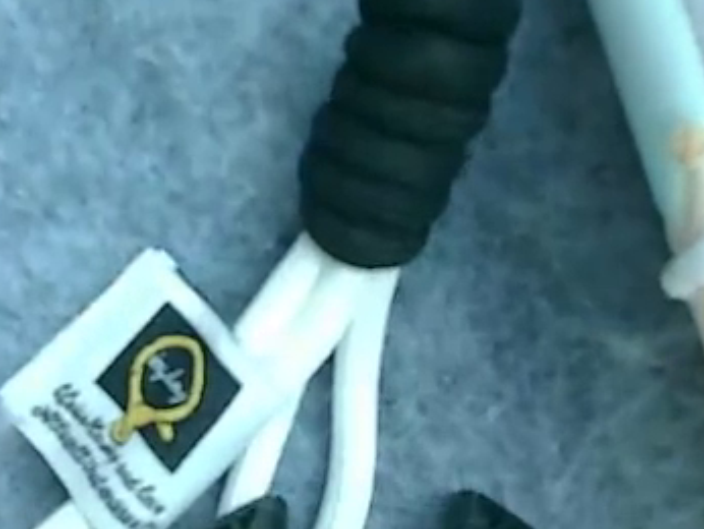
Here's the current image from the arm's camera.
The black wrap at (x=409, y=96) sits 10.0 cm from the camera.
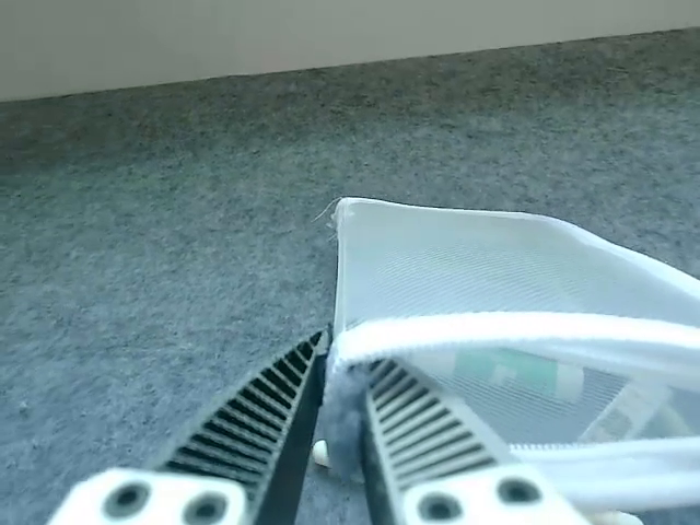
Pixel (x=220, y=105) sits 45.1 cm from the camera.
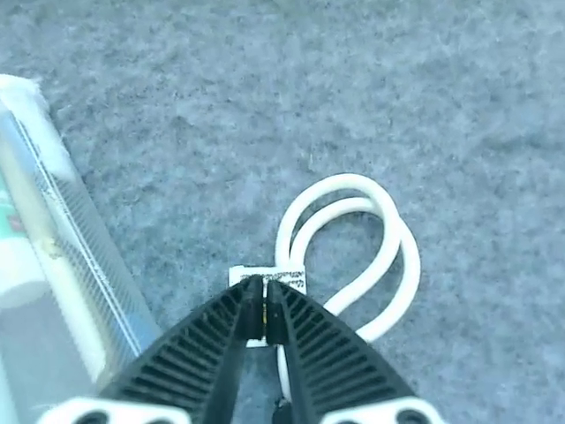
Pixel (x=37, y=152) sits 17.1 cm from the camera.
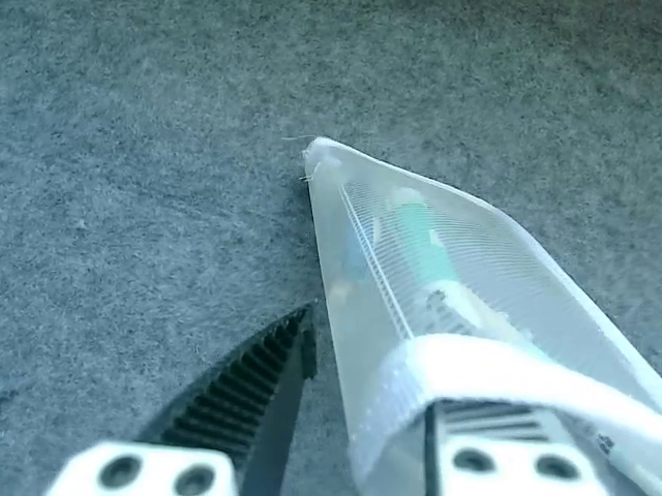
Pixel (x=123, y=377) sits 26.1 cm from the camera.
